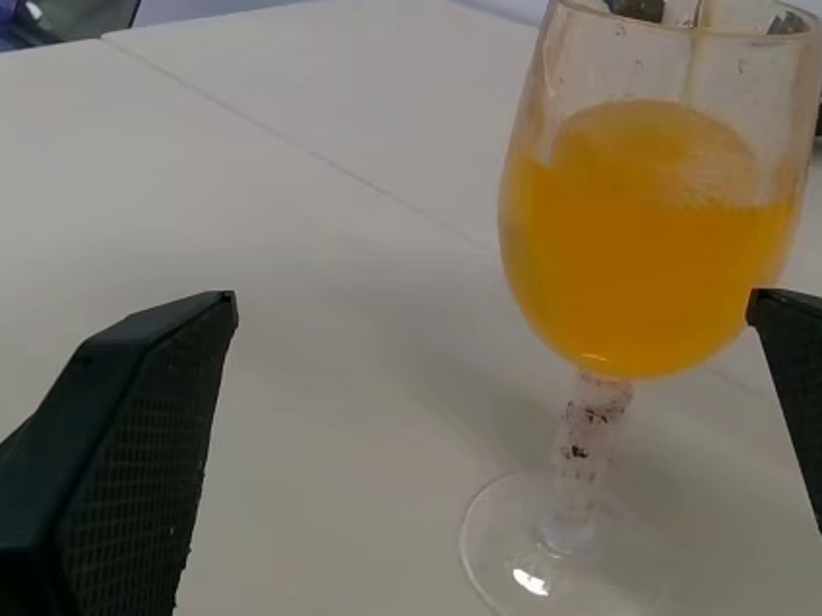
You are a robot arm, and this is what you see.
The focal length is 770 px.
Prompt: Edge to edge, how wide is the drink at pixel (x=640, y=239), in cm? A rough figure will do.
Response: 6 cm

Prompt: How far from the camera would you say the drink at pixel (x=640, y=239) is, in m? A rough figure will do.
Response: 0.16 m

